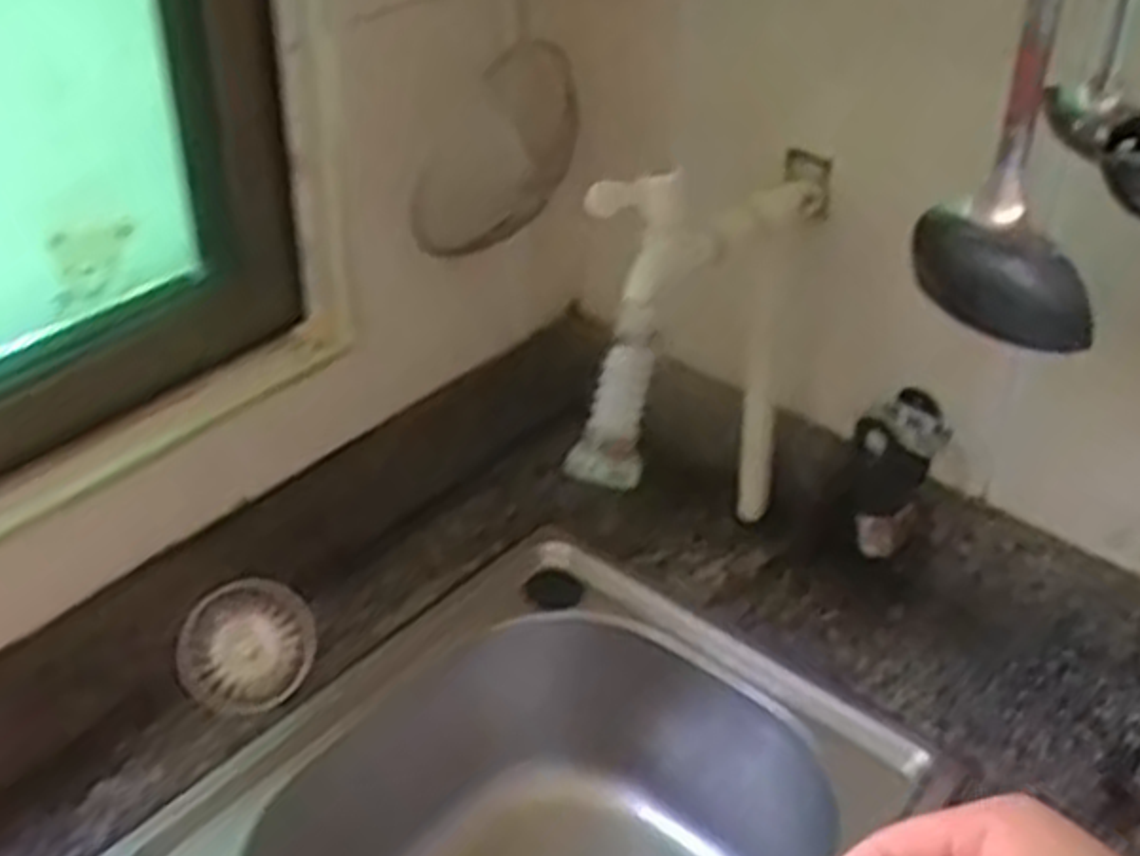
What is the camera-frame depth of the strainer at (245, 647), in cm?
80.3
